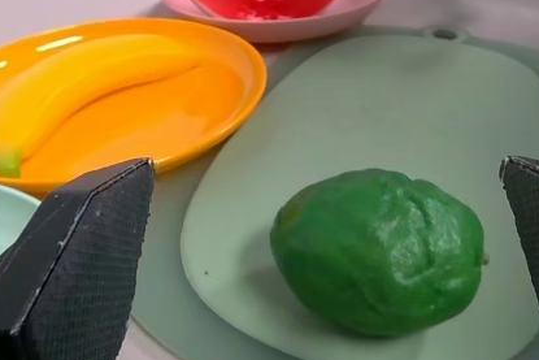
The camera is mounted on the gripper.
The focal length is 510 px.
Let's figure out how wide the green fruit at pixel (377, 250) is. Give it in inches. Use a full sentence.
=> The green fruit at pixel (377, 250) has a width of 2.6 in.
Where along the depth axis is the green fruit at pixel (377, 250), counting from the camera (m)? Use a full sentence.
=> The distance from the camera to the green fruit at pixel (377, 250) is 0.155 m.
